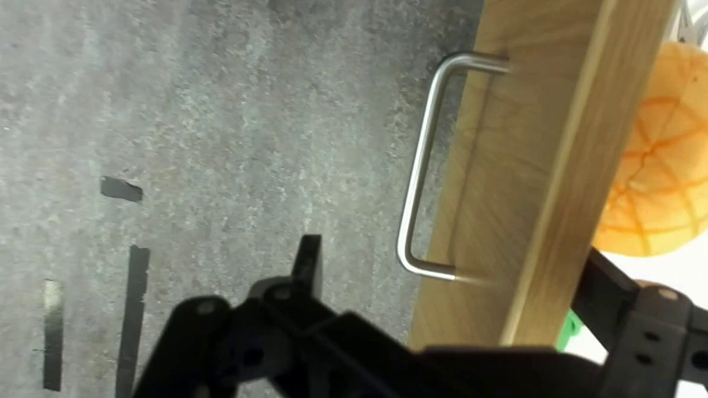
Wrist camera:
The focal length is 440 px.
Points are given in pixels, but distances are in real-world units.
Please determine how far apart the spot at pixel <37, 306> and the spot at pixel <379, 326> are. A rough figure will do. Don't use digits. eighty-nine centimetres
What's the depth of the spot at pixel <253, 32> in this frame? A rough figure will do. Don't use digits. ninety-two centimetres
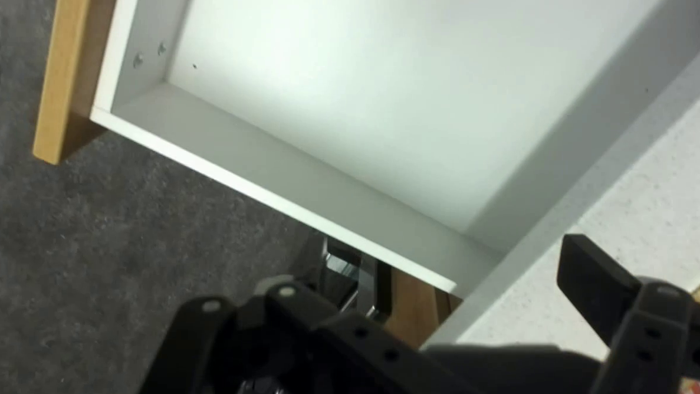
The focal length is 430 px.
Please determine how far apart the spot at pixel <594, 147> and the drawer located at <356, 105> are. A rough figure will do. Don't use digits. twenty-three centimetres
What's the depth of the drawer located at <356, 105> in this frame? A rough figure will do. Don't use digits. forty-one centimetres
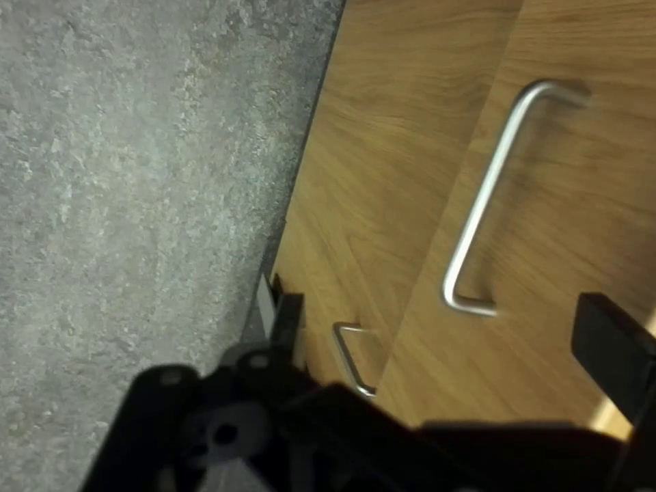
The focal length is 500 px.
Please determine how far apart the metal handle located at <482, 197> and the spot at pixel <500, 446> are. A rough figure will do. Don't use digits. eighteen centimetres
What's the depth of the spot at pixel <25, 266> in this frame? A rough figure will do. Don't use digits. ninety-three centimetres
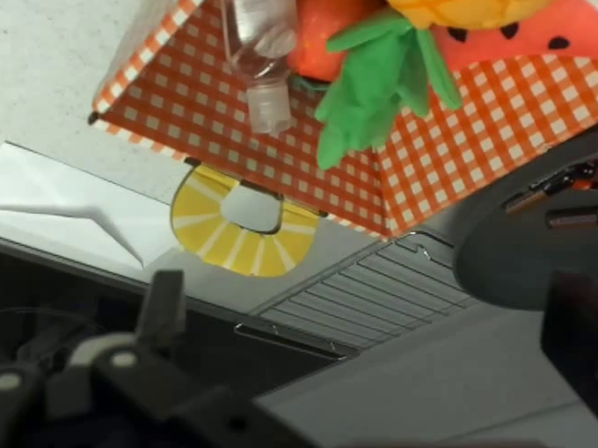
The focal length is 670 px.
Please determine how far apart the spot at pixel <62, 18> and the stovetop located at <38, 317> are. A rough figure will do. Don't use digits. thirty-three centimetres
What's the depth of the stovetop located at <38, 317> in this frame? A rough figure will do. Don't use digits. fifty-eight centimetres
